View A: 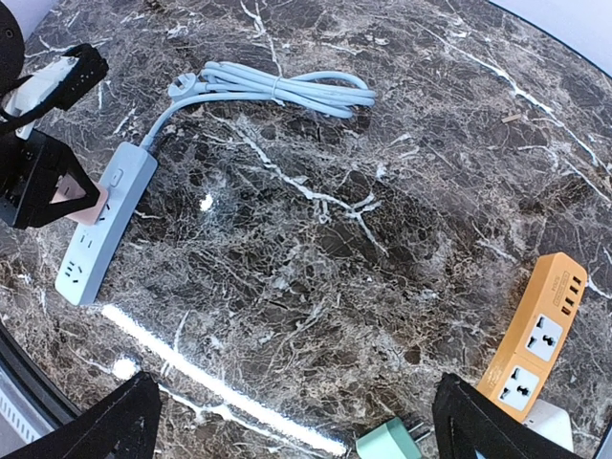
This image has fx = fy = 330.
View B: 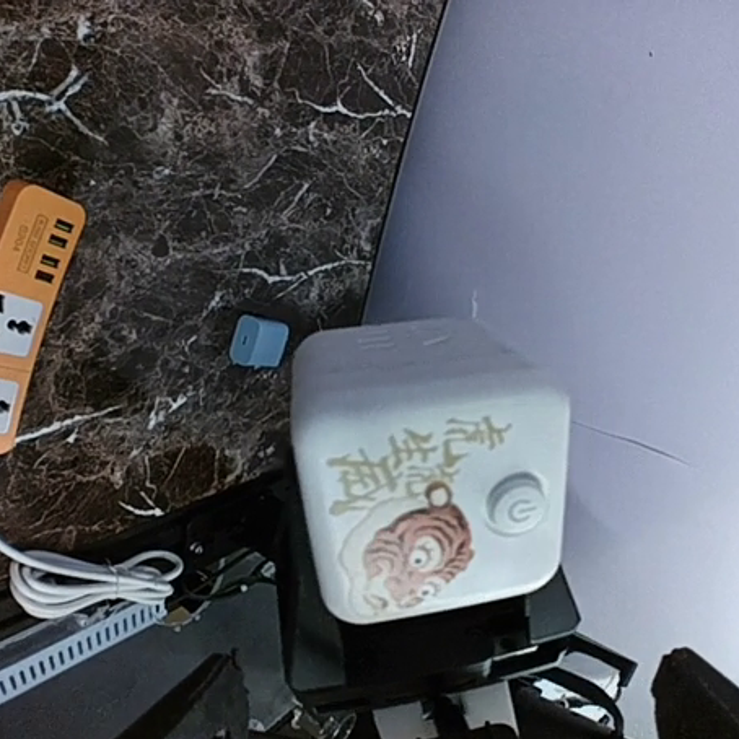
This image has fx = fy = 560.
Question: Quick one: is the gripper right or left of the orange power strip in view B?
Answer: right

